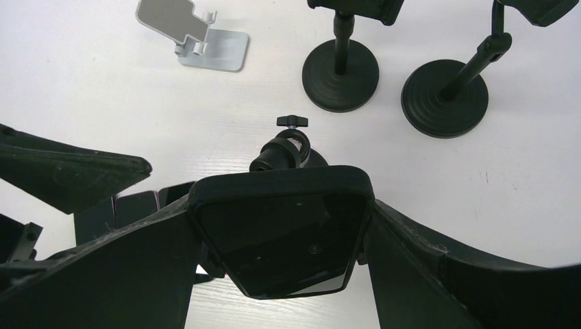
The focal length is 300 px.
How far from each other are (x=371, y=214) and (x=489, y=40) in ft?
0.845

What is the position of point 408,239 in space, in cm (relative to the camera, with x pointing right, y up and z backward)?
(3.6, -2.3, -8.8)

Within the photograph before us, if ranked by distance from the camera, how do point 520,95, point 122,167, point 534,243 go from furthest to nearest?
1. point 520,95
2. point 534,243
3. point 122,167

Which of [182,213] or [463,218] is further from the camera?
[463,218]

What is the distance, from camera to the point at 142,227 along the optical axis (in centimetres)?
9.3

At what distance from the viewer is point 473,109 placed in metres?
0.394

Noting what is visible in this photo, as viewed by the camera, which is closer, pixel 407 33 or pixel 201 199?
pixel 201 199

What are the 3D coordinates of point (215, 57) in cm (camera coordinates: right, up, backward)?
(-11.6, 16.8, -47.0)

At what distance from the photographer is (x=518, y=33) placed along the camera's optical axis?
417 mm

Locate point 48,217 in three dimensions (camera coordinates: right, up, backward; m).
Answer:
(-0.387, -0.088, -0.471)

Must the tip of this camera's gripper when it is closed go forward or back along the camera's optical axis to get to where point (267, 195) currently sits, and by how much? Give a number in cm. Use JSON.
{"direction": "back", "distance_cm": 4.4}

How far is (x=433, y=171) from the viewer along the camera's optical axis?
0.404 m

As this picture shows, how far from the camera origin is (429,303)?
0.243 feet

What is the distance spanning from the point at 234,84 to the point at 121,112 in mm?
196

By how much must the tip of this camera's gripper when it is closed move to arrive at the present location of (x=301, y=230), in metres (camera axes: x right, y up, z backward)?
(0.008, -0.009, 0.028)

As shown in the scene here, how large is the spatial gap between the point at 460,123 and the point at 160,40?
484mm

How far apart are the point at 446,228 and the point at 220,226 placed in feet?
1.204

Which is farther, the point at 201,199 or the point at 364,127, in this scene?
the point at 364,127

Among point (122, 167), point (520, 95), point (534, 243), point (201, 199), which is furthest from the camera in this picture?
point (520, 95)

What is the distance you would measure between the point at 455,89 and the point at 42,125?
2.123 feet

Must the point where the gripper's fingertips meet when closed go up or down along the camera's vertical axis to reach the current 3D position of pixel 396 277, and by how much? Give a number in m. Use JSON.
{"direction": "down", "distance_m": 0.019}

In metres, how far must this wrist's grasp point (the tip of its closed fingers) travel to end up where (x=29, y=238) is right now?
0.175

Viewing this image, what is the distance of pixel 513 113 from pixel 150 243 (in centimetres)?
48.0

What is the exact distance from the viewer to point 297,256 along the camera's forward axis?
0.136m

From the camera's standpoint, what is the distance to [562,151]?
1.264 ft

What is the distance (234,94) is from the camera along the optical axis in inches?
18.18

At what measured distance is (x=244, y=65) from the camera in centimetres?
46.7
